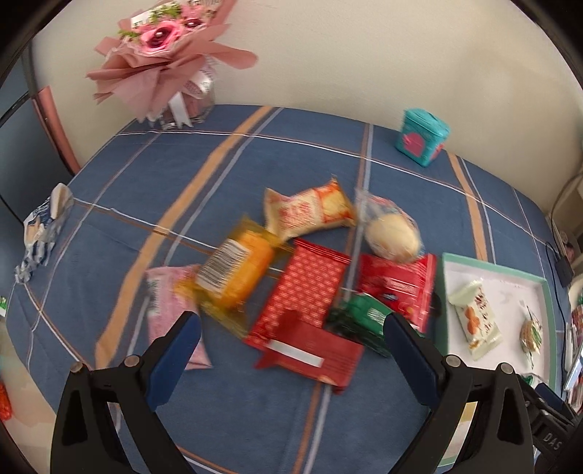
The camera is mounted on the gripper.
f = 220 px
I need to know which of the pink pack near (168, 303) and the teal tin near (423, 137) is farther from the camera. Return JSON. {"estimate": "teal tin"}
Can you tell how far the beige pack near (310, 212) is from the camera in inches? Round it. Return JSON. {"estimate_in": 9}
Where along the depth axis is the green pack near (364, 321), counting from the camera in inches? Round it. Return JSON. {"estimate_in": 6}
How much extra distance from the camera does the point at (327, 108) have compared with the cream bun near (392, 239) in inches? Round it. Return JSON. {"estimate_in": 10}
depth of the point at (337, 88)
Use inches. Round it. Return JSON. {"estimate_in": 15}
